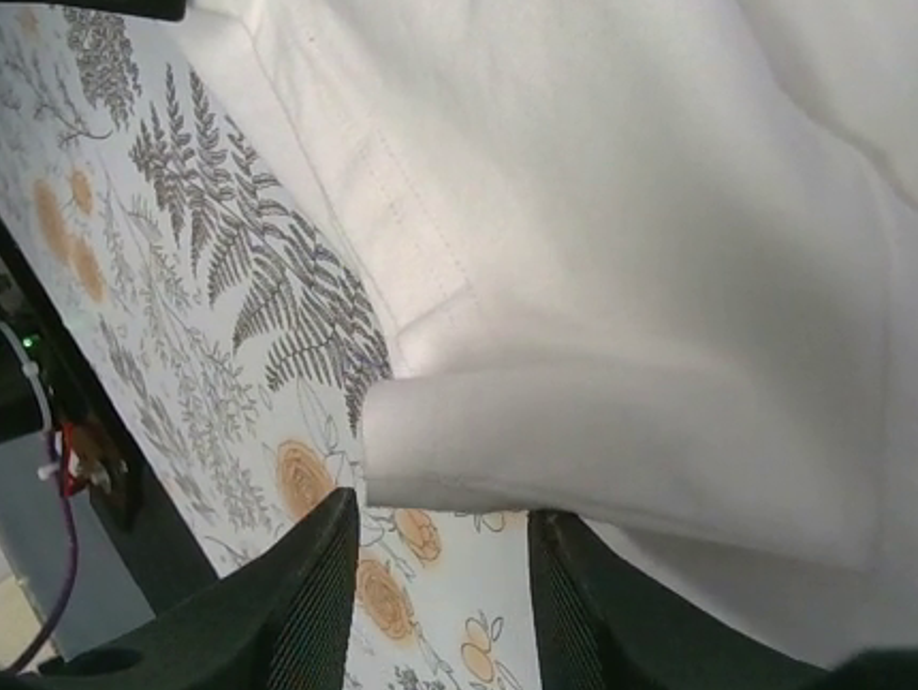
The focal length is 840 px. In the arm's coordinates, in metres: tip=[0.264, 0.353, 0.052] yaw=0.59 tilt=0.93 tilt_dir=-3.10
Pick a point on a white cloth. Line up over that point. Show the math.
White cloth: at (658, 152)
Going straight down, the gripper lands at: (441, 506)
Offset right in the picture: about 0.027 m
Offset up in the picture: about 0.062 m
Picture right, in the arm's axes = (cos(yaw), sin(yaw)) = (cos(0.59), sin(0.59)) = (0.831, 0.556)
Picture up, in the arm's axes = (-sin(yaw), cos(yaw)) = (-0.556, 0.831)
Move = offset right * picture right + offset up * picture up = 0.027 * (0.831, 0.556) + 0.062 * (-0.556, 0.831) = (-0.012, 0.067) m
Target = tip + move = (0.264, 0.353) + (-0.012, 0.067) = (0.252, 0.420) m
Length of the move = sqrt((-0.012)^2 + 0.067^2) = 0.068 m
Lined up to begin with (within 0.02 m)? 0.068 >= 0.02, so no
